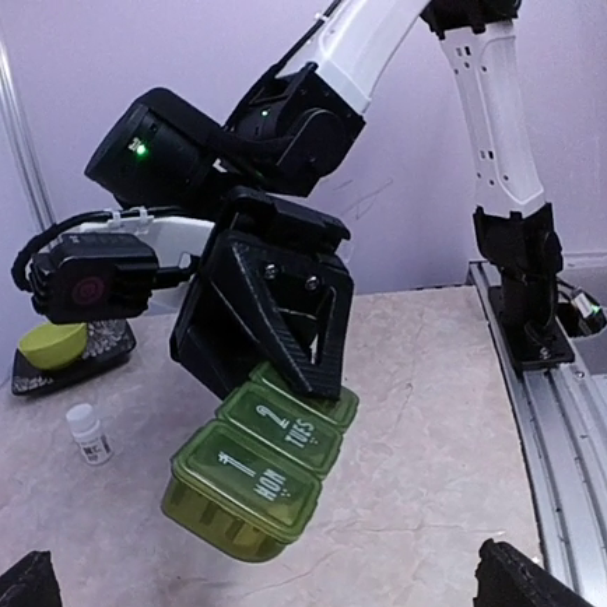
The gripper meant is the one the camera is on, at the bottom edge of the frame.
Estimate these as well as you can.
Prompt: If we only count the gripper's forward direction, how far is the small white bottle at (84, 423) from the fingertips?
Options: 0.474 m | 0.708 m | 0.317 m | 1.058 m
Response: 0.317 m

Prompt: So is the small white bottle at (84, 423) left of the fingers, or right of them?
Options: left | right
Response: left

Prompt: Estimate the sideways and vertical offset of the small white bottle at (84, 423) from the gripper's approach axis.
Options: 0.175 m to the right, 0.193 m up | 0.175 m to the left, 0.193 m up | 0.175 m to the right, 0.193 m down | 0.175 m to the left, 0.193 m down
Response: 0.175 m to the left, 0.193 m down

